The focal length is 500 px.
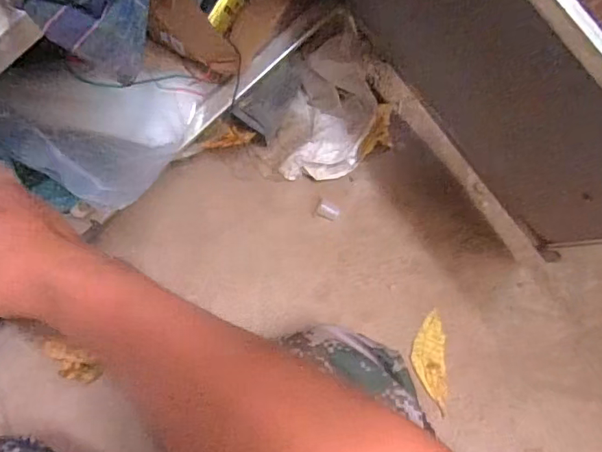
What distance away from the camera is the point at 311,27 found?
1.945 feet

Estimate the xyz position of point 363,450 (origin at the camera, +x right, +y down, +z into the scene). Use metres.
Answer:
(0.025, 0.090, 0.199)

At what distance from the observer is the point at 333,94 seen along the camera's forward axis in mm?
630

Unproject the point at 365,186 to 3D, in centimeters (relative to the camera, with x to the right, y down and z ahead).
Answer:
(8.2, -5.0, 63.1)

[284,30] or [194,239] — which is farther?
[194,239]

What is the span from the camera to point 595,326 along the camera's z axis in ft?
1.934

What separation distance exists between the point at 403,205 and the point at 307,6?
264mm

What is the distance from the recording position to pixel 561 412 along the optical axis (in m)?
0.591

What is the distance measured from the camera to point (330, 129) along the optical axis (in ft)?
2.035

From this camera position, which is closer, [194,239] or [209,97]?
[209,97]

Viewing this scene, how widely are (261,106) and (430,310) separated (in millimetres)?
325

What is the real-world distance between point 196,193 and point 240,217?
0.216 feet

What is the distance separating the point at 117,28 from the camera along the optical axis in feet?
0.785

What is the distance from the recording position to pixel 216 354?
0.238 metres

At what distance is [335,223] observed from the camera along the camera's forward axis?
0.630 metres

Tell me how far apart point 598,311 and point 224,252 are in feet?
1.507

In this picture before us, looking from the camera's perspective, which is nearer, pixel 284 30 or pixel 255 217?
pixel 284 30

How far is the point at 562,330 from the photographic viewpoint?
59.7 cm

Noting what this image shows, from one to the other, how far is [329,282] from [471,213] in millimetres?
194

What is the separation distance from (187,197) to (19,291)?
383 mm

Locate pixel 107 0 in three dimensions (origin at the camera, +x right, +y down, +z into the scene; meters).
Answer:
(-0.090, -0.105, 0.231)
